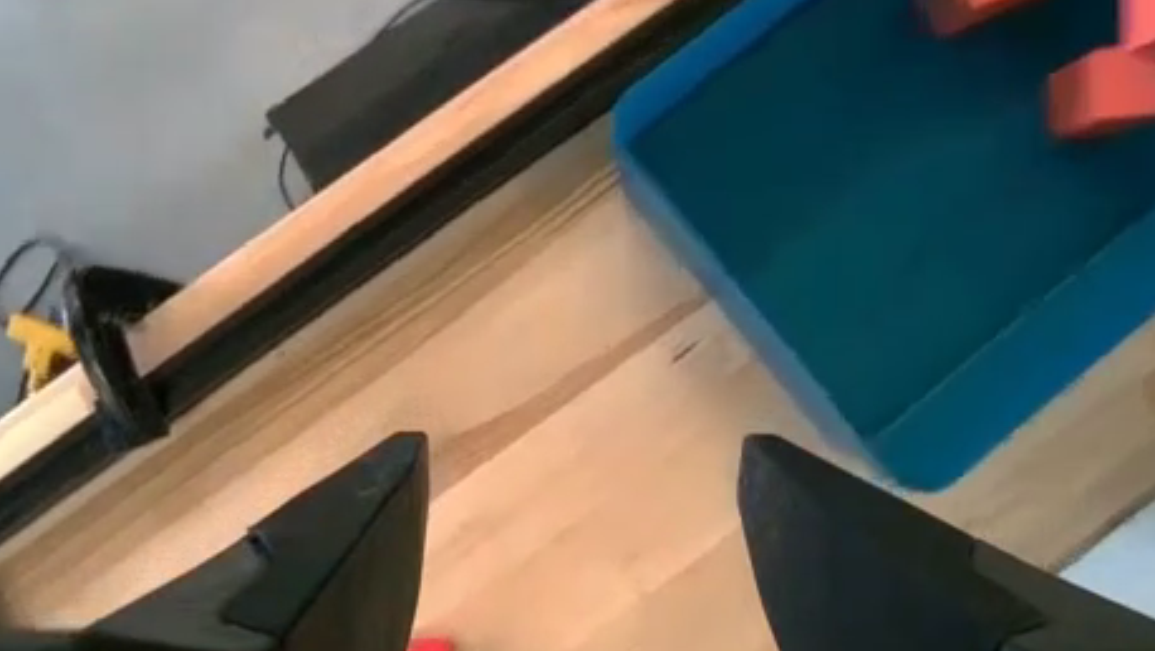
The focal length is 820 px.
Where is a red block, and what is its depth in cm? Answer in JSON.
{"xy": [1115, 89], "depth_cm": 33.6}
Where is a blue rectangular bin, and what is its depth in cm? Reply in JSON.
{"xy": [931, 251], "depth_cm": 36.1}
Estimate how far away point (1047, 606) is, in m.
0.062
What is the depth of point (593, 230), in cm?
36.4
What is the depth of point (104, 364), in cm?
32.5
